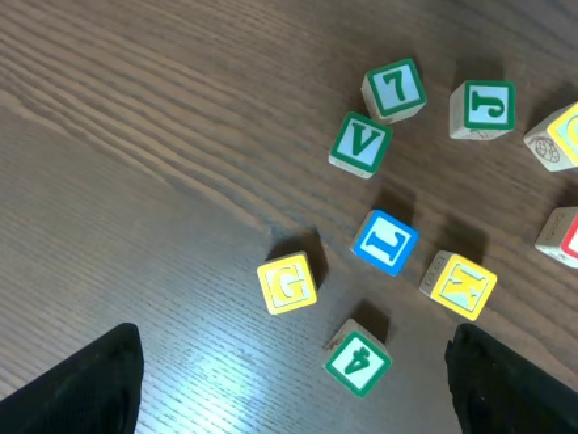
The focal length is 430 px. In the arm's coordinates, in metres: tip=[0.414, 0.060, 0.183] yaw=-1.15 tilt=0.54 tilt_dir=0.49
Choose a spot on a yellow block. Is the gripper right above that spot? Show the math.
Yellow block: pixel (286, 282)
Where the gripper would land: (298, 277)
Gap right in the image ≈ -0.008 m
Gap up in the image ≈ -0.003 m
Image right, in the arm's axes = (cos(yaw), sin(yaw)) = (cos(-1.15), sin(-1.15)) = (0.408, -0.913)
Image up, in the arm's axes = (-sin(yaw), cos(yaw)) = (0.913, 0.408)
Move = gap right × image right + gap up × image up = -0.008 × (0.408, -0.913) + (-0.003) × (0.913, 0.408) = (-0.006, 0.006) m
Target = tip + move = (0.414, 0.060) + (-0.006, 0.006) = (0.408, 0.066) m
Distance to move = √((-0.006)² + 0.006²) = 0.008 m
Lined up (within 0.02 m)? 0.008 < 0.02, so yes
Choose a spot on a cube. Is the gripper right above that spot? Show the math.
Cube: pixel (391, 87)
Where the gripper would land: (298, 277)
Gap right in the image ≈ 0.055 m
Gap up in the image ≈ 0.115 m
Image right, in the arm's axes = (cos(yaw), sin(yaw)) = (cos(-1.15), sin(-1.15)) = (0.408, -0.913)
Image up, in the arm's axes = (-sin(yaw), cos(yaw)) = (0.913, 0.408)
Move = gap right × image right + gap up × image up = 0.055 × (0.408, -0.913) + 0.115 × (0.913, 0.408) = (0.127, -0.003) m
Target = tip + move = (0.414, 0.060) + (0.127, -0.003) = (0.541, 0.057) m
Distance to move = √(0.127² + (-0.003)²) = 0.127 m
Lined up (within 0.02 m)? 0.127 ≥ 0.02, so no
